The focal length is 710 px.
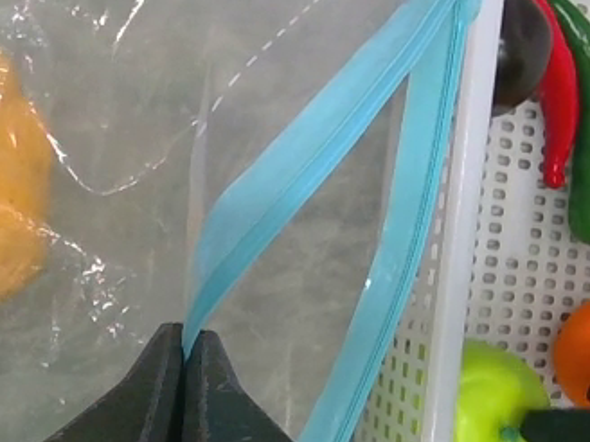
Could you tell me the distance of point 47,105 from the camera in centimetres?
29.1

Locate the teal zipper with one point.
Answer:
(313, 148)

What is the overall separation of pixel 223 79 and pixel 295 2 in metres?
0.06

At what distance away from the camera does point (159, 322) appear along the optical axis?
0.32m

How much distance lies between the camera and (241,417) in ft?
0.31

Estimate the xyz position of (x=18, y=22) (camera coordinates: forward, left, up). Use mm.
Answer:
(284, 114, 82)

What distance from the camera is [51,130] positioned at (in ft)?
0.95

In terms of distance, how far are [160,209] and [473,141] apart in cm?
13.7

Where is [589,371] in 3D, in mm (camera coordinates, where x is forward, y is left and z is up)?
(394, -158, -82)

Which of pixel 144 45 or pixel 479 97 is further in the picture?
pixel 144 45

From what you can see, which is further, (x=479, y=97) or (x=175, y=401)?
(x=479, y=97)

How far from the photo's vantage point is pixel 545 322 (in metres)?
0.43

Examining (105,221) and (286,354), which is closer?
(105,221)

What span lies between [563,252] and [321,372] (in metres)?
0.17

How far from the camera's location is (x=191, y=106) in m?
0.32

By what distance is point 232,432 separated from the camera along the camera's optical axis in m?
0.09

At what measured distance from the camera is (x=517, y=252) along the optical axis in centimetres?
41.4

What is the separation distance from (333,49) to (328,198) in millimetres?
73

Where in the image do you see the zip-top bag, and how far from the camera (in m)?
[116,130], 0.305 m
